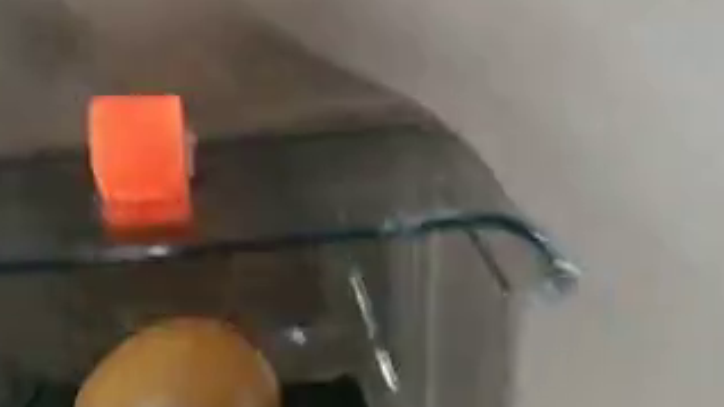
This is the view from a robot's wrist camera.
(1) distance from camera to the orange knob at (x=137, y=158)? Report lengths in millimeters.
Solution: 140 millimeters
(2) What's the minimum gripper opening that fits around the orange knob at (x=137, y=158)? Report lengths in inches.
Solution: 0.6 inches
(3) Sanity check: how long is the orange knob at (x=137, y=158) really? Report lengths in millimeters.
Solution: 23 millimeters
